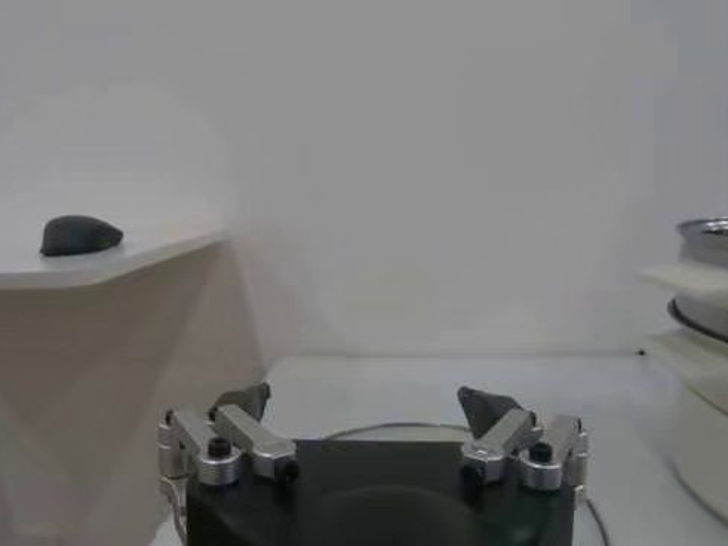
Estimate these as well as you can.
camera-nearest of pixel [707, 327] and pixel [82, 364]:
pixel [707, 327]
pixel [424, 361] z-depth:
0.730 meters
pixel [215, 294] vs pixel [621, 395] nearer camera:
pixel [621, 395]
closer: pixel [401, 361] or pixel [40, 442]:
pixel [401, 361]
